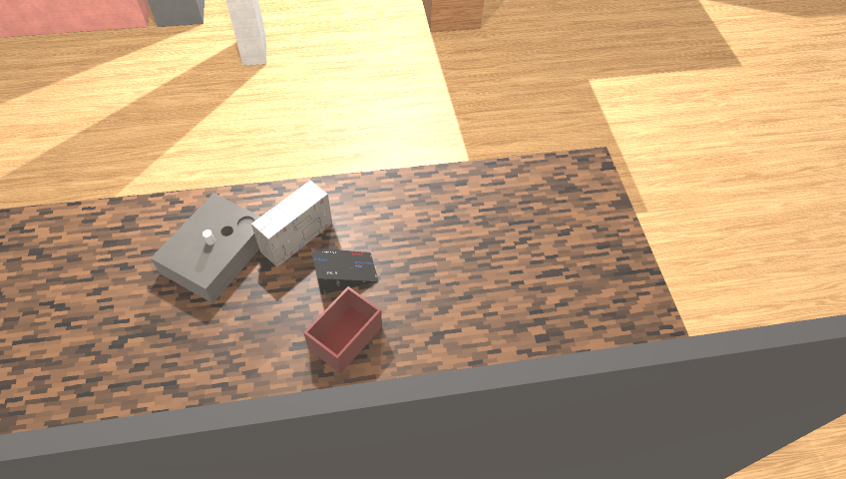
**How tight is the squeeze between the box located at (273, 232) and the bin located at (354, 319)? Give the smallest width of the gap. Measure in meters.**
0.158 metres

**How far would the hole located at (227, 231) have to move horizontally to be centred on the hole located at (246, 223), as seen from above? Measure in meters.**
0.038 metres

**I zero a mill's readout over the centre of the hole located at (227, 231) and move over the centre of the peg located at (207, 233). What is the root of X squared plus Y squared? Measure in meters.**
0.035 metres

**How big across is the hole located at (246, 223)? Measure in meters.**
0.033 metres

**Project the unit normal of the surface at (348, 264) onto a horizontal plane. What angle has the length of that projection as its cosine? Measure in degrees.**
61°

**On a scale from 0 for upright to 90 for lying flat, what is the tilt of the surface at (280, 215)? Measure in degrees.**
90°

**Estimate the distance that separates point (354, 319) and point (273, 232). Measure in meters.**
0.215 metres

